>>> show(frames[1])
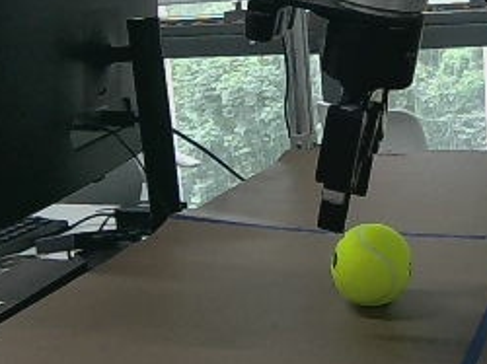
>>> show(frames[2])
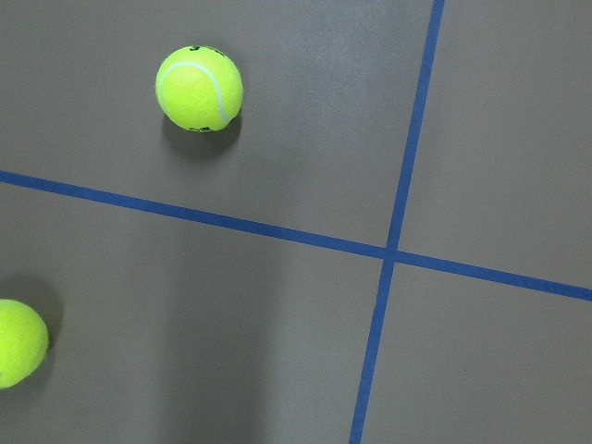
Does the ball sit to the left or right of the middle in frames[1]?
right
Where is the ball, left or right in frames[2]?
left
